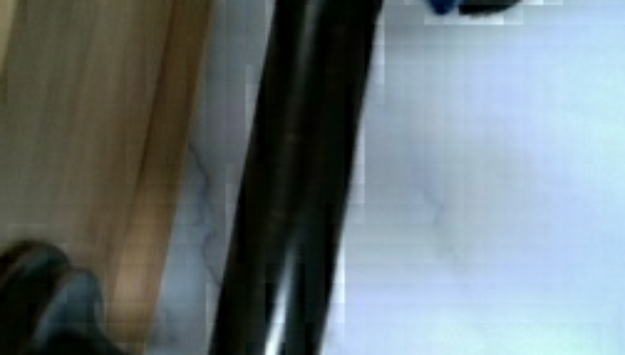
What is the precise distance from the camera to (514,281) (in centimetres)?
23.9

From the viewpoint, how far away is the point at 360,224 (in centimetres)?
24.3

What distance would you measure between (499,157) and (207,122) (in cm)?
9.5

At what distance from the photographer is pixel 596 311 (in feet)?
0.778

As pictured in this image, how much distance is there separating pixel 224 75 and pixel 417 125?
2.54 inches

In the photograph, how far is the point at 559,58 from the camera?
250 mm

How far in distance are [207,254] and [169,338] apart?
0.029 meters

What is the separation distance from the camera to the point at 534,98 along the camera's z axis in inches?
9.75

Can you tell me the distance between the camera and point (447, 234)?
242 mm

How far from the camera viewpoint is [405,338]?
23.7 centimetres

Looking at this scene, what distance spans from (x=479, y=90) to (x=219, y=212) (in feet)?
0.304

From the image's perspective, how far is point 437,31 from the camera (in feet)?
0.825

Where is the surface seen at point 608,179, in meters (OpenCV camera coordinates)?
(0.094, 0.001, 0.243)

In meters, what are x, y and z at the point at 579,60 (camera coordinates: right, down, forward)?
(0.086, -0.038, 0.249)

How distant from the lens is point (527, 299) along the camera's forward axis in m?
0.238

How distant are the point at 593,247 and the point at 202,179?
0.411 ft

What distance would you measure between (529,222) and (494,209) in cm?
1.1

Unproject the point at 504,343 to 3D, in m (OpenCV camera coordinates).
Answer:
(0.059, 0.051, 0.236)
